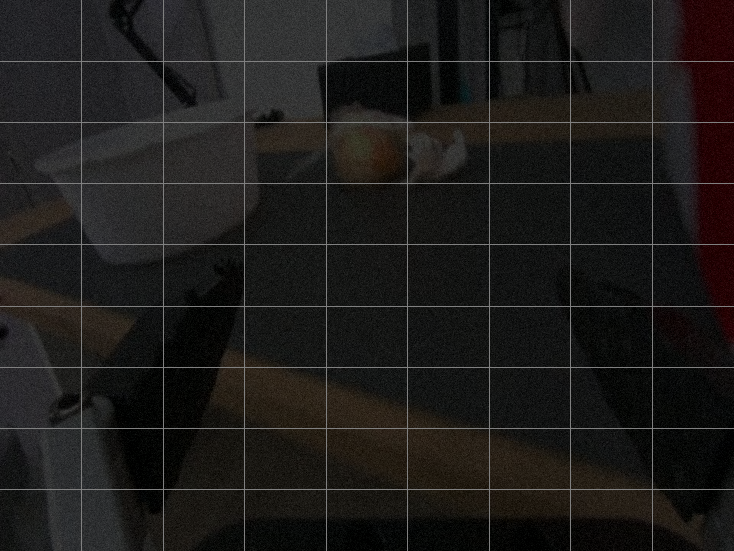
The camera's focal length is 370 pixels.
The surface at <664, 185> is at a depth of 33.9cm.
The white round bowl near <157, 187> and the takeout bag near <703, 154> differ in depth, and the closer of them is the takeout bag.
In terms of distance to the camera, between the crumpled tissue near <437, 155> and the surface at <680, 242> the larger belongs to the crumpled tissue near <437, 155>.
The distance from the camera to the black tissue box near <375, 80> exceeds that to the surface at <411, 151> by 25.1cm.
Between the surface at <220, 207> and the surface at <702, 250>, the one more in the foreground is the surface at <702, 250>.
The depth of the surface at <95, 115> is 112.9cm.
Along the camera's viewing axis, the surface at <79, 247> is 46.9cm out.
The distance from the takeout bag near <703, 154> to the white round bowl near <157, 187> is 39.9cm.
